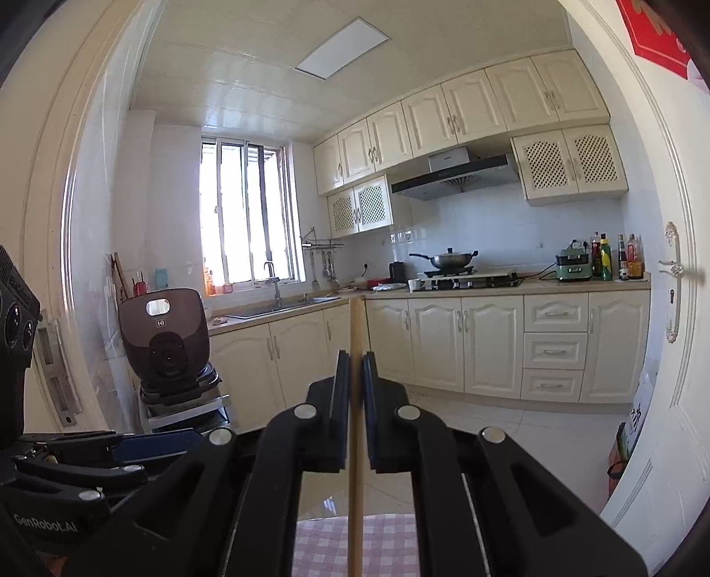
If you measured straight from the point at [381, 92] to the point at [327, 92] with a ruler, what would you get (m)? 0.418 m
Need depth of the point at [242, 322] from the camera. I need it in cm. 141.5 cm
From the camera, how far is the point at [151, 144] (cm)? 142.0 cm
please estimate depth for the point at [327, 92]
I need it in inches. 65.0 in
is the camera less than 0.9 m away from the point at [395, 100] no
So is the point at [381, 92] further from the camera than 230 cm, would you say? no
